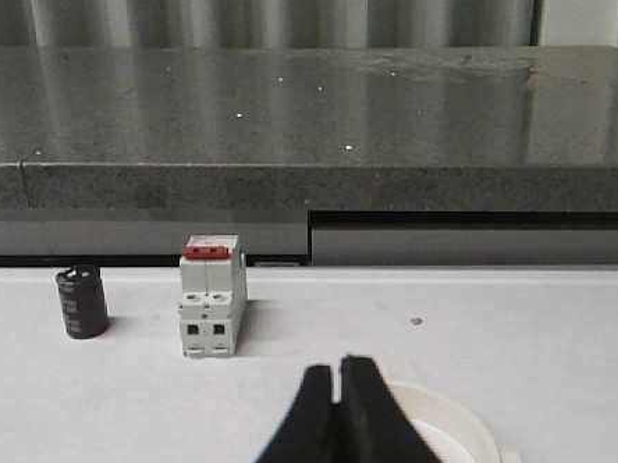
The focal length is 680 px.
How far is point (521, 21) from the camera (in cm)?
107.1
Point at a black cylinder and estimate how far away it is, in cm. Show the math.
Pixel: (80, 284)
Edges: (76, 266), (89, 337)
Apparent span = sqrt((89 - 76)**2 + (337 - 266)**2) = 72 px
True span ~ 5.2 cm
Distance = focal length * true span / apparent span = 680 * 5.2 / 72 = 49.1 cm
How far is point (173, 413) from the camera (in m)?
0.419
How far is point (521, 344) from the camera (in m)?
0.485
